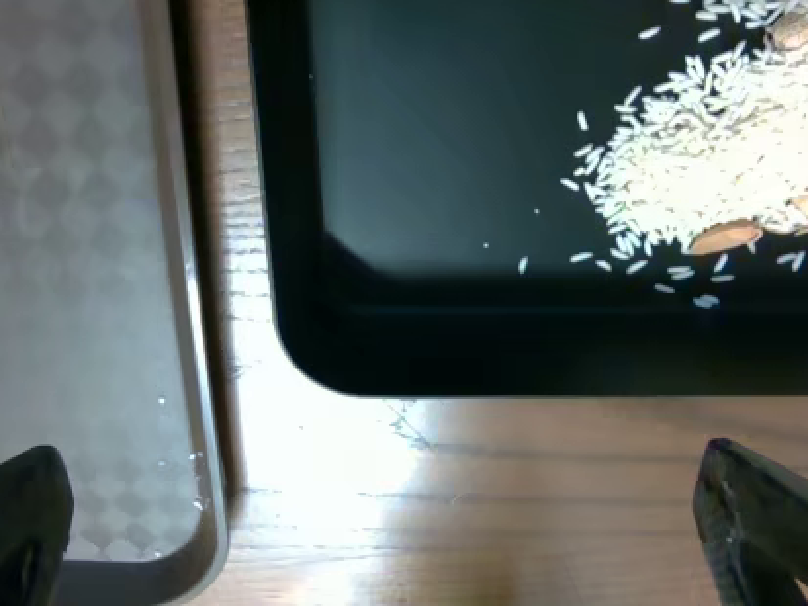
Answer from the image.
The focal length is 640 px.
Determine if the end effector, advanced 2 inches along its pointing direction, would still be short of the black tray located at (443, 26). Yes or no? yes
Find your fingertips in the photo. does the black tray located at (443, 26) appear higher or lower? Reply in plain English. In the photo, the black tray located at (443, 26) appears higher than the fingertips.
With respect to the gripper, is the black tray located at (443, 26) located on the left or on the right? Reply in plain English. right
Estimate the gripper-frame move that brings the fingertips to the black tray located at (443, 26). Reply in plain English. Move 0.8 inches to the right, 2.3 inches up and 5.1 inches forward.
